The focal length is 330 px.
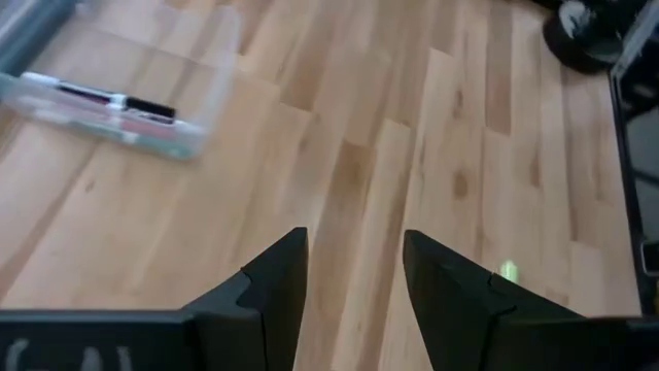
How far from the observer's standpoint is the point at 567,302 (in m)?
0.381

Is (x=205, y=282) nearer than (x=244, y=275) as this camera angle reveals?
No

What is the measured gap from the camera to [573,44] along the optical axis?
524 millimetres

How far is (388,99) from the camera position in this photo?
16.61 inches

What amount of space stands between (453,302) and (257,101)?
0.343 metres

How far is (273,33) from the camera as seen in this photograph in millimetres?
415

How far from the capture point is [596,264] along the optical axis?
0.411 m

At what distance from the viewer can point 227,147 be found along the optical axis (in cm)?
34.6

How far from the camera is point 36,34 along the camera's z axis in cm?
32.4

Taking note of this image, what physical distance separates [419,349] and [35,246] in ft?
1.152

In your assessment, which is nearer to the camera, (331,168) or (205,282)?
(205,282)

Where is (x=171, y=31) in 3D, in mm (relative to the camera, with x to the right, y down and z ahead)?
(-183, -180, 379)

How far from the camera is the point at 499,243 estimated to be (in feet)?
1.268

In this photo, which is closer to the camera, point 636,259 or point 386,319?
point 386,319

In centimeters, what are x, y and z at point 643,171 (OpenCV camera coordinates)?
(45.9, -2.5, 48.7)

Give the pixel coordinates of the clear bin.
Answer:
[113, 98]

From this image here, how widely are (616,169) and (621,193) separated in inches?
1.49

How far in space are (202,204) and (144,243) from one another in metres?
0.059
